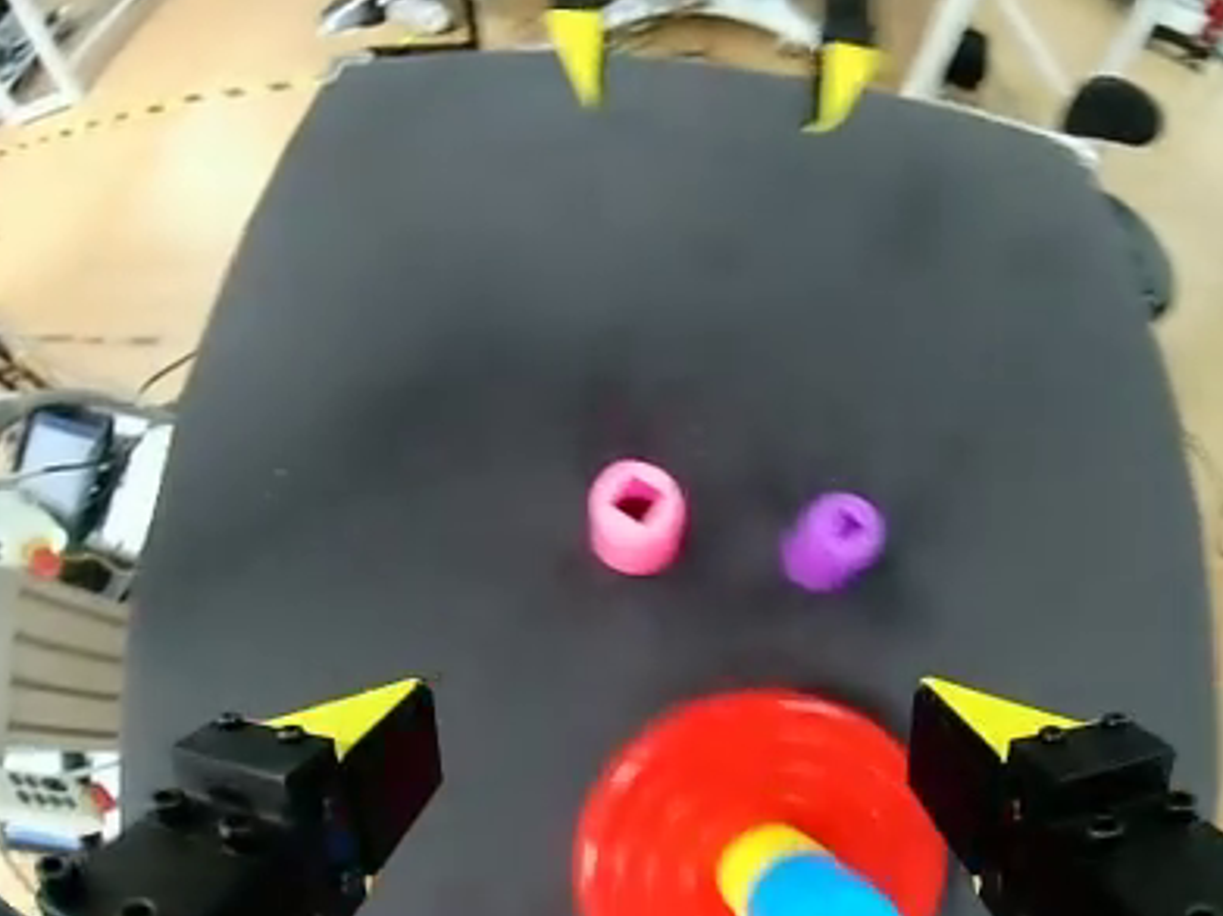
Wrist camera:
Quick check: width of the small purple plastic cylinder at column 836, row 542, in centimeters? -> 3.6
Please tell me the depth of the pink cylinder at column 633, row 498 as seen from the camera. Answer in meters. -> 0.283
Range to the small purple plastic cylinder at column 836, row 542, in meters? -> 0.278
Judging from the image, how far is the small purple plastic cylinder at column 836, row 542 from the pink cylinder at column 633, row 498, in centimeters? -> 8.9
